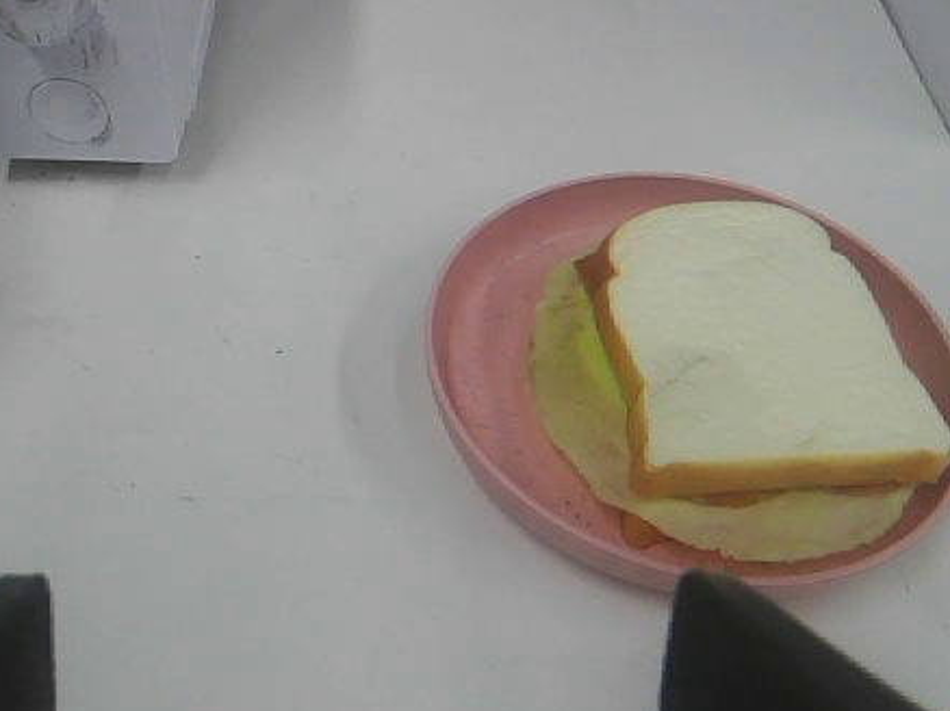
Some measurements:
Next: the sandwich or the salmon-pink round plate, which is closer to the camera?
The sandwich is closer to the camera.
Can you tell whether the sandwich is broader than 60 millimeters?
Yes.
